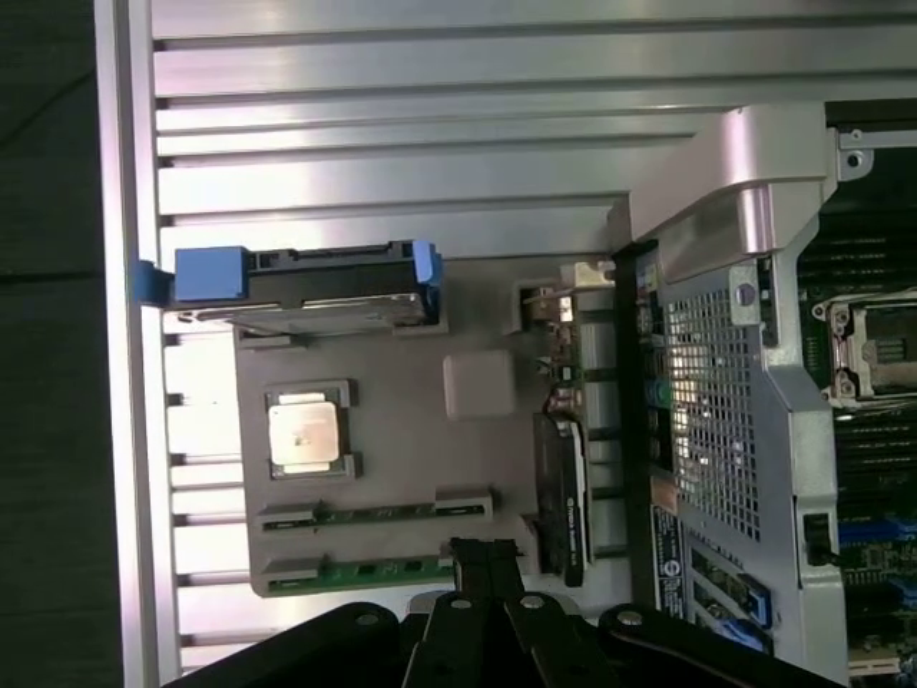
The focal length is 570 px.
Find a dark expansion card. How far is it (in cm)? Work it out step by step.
Pixel: (562, 495)
Opposite edges: (557, 412), (566, 581)
Span in pixels = √((566 − 557)² + (581 − 412)²) = 169 px
Physical span ≈ 9.0 cm
Depth = focal length × physical span / span in pixels = 570 × 9.0 / 169 = 30.4 cm
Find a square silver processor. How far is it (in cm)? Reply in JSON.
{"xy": [304, 429], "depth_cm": 35.3}
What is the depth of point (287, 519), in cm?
34.2
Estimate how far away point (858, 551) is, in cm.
36.6
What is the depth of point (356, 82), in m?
0.382
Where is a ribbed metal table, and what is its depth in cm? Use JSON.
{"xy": [431, 128], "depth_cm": 38.3}
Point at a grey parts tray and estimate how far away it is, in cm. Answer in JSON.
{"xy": [393, 467], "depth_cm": 36.7}
